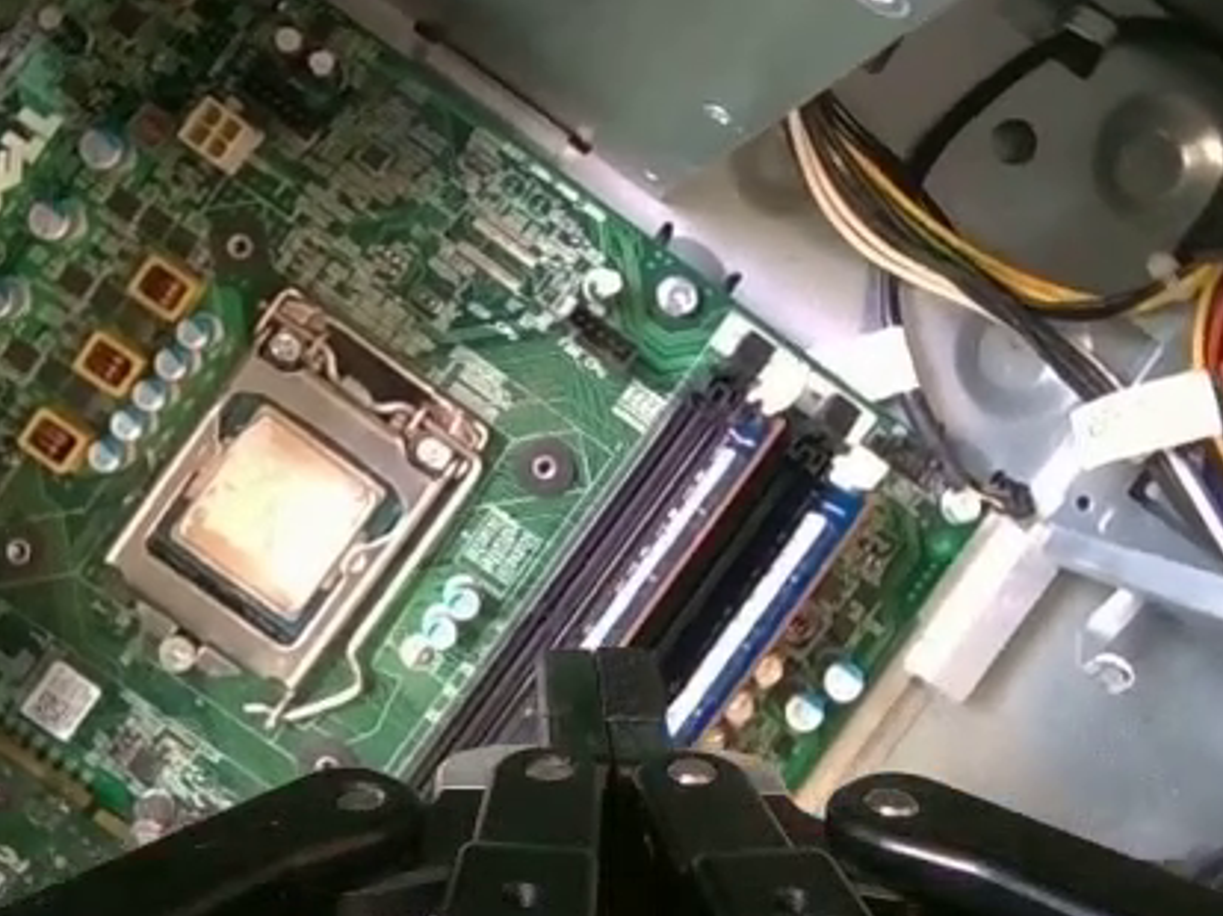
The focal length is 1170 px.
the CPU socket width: 5.0 cm
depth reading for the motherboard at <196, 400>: 22.9 cm
